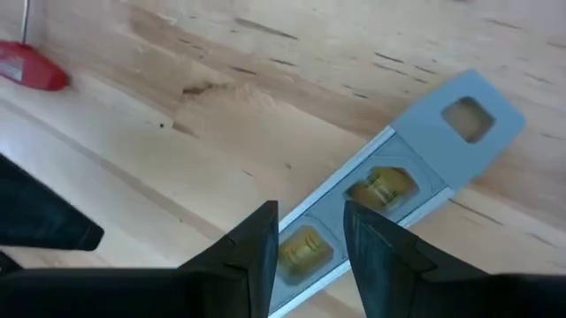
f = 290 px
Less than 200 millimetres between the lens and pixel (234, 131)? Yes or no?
yes
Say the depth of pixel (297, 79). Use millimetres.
roughly 145 millimetres
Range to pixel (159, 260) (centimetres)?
roughly 19.8 centimetres
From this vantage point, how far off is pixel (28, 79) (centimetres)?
roughly 18.8 centimetres
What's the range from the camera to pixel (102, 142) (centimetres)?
roughly 19.6 centimetres
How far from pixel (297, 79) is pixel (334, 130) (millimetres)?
roughly 32 millimetres
